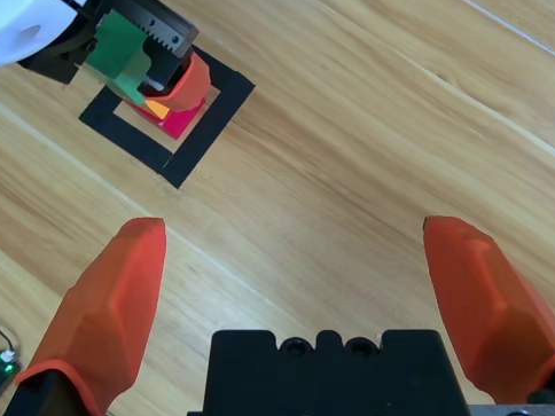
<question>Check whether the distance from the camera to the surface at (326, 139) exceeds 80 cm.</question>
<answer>no</answer>
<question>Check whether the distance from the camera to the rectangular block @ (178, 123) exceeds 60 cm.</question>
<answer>no</answer>
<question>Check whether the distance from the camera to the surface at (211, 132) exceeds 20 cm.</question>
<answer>yes</answer>
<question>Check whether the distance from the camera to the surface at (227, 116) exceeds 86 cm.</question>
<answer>no</answer>
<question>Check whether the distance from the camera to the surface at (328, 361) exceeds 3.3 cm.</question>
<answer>yes</answer>
